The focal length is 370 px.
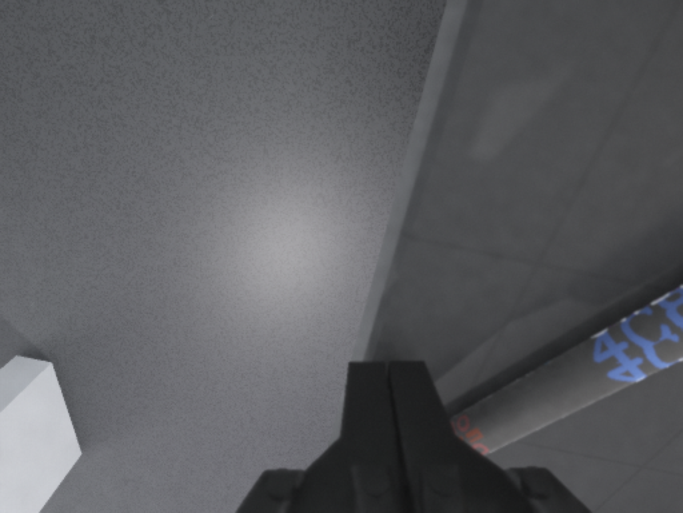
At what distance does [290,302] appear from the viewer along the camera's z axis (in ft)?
3.558

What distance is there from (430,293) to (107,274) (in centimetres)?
124.6

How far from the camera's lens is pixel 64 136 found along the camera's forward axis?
895 millimetres

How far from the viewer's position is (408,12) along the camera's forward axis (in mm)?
701

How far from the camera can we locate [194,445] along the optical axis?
151.0 centimetres

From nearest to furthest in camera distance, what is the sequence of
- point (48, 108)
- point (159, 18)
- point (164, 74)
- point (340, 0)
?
point (340, 0), point (159, 18), point (164, 74), point (48, 108)

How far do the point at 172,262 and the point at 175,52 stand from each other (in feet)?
1.776

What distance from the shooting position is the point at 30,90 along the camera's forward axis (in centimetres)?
84.7

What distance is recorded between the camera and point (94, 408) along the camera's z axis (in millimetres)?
1448

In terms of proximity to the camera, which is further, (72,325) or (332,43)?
(72,325)

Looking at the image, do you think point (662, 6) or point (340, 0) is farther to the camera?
point (340, 0)

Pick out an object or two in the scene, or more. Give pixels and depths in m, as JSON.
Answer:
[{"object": "marker", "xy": [578, 377], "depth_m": 0.078}]

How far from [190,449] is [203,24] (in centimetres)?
153.0

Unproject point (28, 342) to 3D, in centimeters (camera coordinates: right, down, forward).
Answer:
(-109.6, 30.1, 129.0)

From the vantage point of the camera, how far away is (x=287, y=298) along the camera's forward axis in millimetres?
1078

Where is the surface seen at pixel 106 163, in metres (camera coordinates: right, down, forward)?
(-0.588, -0.231, 0.920)

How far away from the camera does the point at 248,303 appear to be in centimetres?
110.3

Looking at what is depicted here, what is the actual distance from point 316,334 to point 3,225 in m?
0.948
